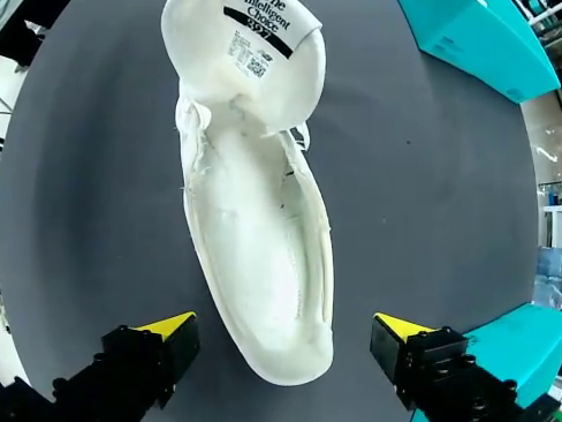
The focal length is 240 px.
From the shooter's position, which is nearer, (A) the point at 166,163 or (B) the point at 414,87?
(A) the point at 166,163

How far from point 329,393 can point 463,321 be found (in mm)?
208

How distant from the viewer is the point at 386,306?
0.736 feet

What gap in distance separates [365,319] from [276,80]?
228 millimetres

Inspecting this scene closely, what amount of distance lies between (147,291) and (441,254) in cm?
32.1

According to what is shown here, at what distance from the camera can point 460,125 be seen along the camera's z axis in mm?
254

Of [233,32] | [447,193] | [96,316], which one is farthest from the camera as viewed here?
[447,193]

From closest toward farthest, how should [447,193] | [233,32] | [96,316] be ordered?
[233,32] → [96,316] → [447,193]

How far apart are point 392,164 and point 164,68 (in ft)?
0.89

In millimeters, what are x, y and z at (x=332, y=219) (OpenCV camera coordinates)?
(48, 8, 224)

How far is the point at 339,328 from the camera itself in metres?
0.22

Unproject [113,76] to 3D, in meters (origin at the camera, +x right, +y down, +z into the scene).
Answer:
(-0.201, -0.166, 0.206)

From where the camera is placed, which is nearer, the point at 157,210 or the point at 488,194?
the point at 157,210

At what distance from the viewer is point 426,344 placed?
0.205ft

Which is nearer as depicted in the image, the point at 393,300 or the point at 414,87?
the point at 393,300

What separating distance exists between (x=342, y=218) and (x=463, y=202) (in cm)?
17.6

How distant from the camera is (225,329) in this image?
20.5 cm

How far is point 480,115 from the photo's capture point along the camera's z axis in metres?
0.26

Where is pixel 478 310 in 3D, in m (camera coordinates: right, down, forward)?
(0.288, 0.138, 0.242)

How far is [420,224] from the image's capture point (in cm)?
23.4

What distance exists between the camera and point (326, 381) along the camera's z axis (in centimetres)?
21.2

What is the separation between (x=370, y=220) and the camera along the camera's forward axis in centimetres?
22.8

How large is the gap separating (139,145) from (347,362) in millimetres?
312
